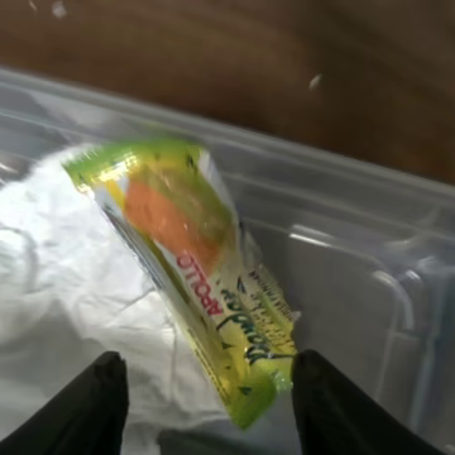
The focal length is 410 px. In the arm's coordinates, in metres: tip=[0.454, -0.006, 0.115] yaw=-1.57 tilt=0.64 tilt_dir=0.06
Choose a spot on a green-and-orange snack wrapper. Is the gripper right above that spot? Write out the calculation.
Green-and-orange snack wrapper: at (149, 178)
Spot straight below the gripper: (210, 343)
Offset right in the picture ≈ -0.023 m
Offset up in the picture ≈ 0.063 m
Picture right, in the arm's axes = (cos(yaw), sin(yaw)) = (cos(-1.57), sin(-1.57)) = (0.001, -1.000)
Picture up, in the arm's axes = (-sin(yaw), cos(yaw)) = (1.000, 0.001)
Move = offset right × picture right + offset up × picture up = -0.023 × (0.001, -1.000) + 0.063 × (1.000, 0.001) = (0.063, 0.023) m
Target = tip + move = (0.454, -0.006) + (0.063, 0.023) = (0.517, 0.017) m
Length of the move = √(0.063² + 0.023²) = 0.067 m
Lined up (within 0.02 m)? 0.067 ≥ 0.02, so no
